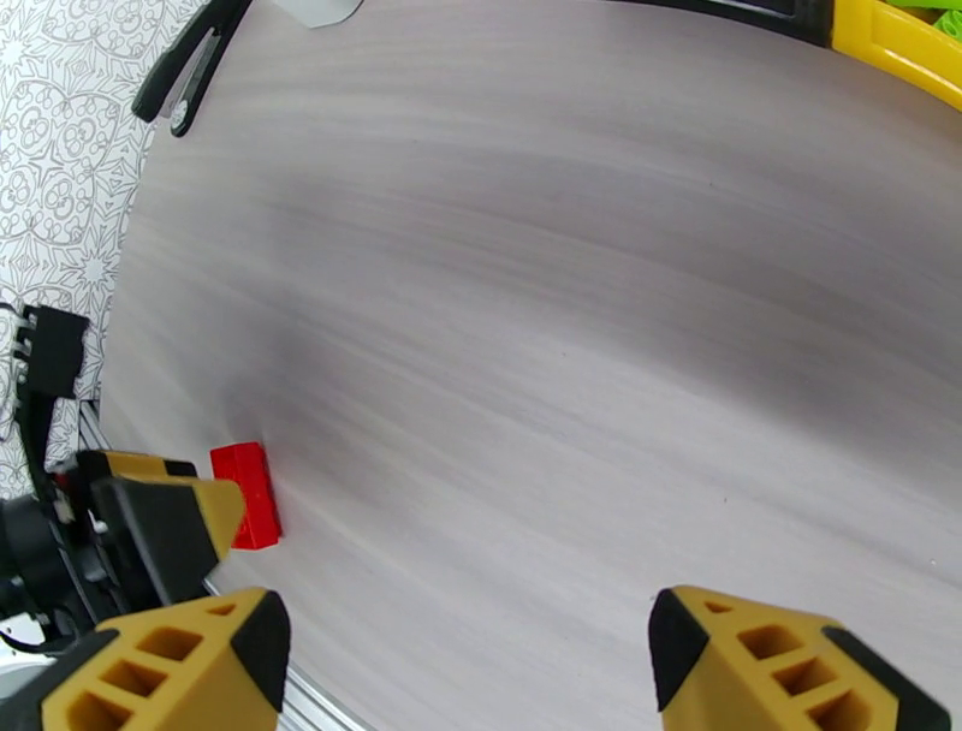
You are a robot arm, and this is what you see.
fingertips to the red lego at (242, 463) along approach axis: 159 millimeters
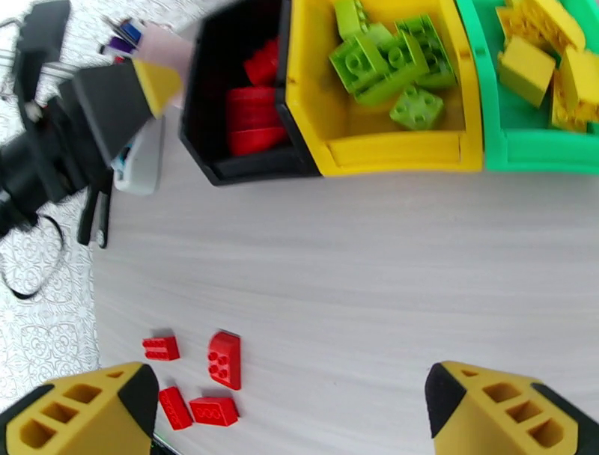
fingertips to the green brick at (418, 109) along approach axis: 156 millimeters
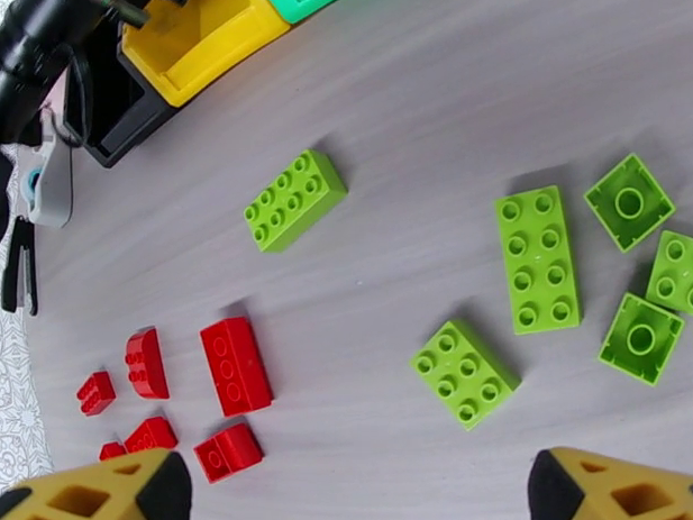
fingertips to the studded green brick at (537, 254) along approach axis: 121 millimeters
